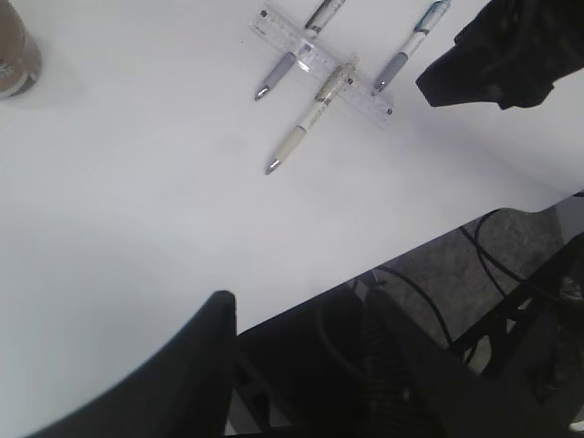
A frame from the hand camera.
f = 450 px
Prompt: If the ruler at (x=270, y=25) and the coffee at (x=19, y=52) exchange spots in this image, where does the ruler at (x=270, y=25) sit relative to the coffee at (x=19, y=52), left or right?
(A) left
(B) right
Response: A

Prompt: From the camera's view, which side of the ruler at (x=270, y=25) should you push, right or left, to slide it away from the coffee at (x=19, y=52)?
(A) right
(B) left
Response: B

